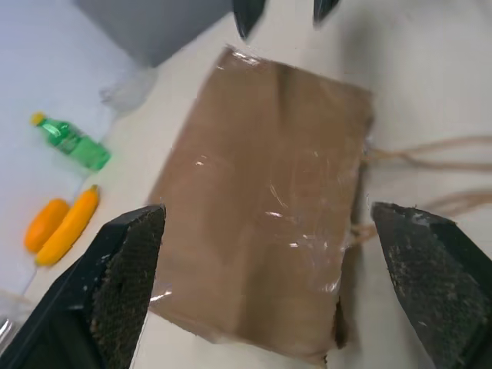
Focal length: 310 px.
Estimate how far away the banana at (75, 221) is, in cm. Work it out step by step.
Actual size ≈ 15.7 cm
Edges: (43, 265), (98, 190)
Apparent size = sqrt((98 - 43)^2 + (265 - 190)^2) = 93 px
Depth = focal length * actual size / apparent size = 310 * 15.7 / 93 = 52.3 cm
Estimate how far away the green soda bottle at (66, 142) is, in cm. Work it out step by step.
Actual size ≈ 5.7 cm
Edges: (60, 151), (77, 128)
Apparent size = sqrt((77 - 60)^2 + (151 - 128)^2) = 29 px
Depth = focal length * actual size / apparent size = 310 * 5.7 / 29 = 60.9 cm
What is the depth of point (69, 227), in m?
0.526
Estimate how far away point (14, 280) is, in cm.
55.5
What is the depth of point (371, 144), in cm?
23.8
